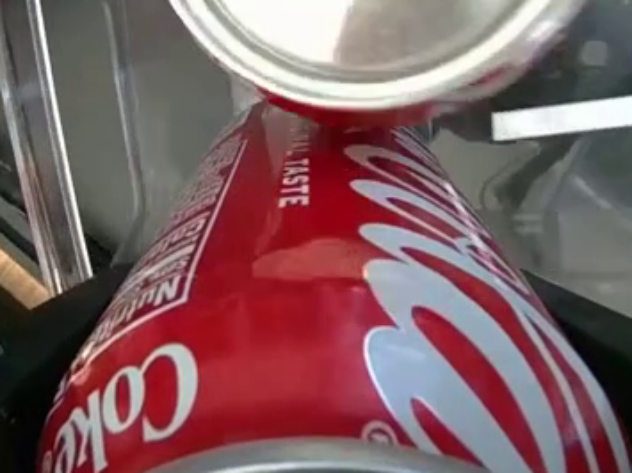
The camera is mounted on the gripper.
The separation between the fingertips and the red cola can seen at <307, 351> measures 5.7 cm.
